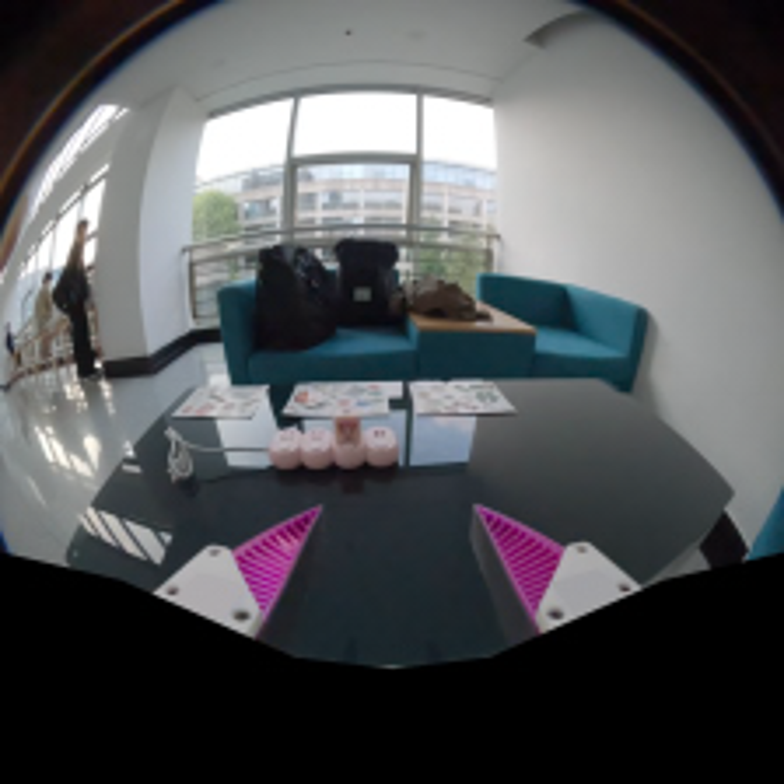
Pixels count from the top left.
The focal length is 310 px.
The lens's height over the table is 29.5 cm.
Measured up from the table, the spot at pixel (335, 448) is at 3.1 cm.
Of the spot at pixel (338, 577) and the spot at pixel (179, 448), the spot at pixel (338, 577) is lower.
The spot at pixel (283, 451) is 3.1 cm above the table.
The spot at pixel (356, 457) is 2.1 cm above the table.
